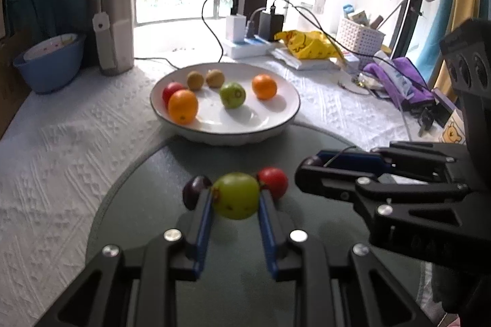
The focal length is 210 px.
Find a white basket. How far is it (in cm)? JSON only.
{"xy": [360, 38], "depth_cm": 36.6}
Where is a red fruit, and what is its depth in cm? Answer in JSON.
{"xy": [274, 181], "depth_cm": 15.6}
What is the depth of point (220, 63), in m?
0.303
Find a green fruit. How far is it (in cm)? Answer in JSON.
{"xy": [236, 200], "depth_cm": 10.9}
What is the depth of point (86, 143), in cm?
19.7
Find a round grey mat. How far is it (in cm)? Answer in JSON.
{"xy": [140, 197], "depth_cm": 16.0}
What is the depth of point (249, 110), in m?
0.249
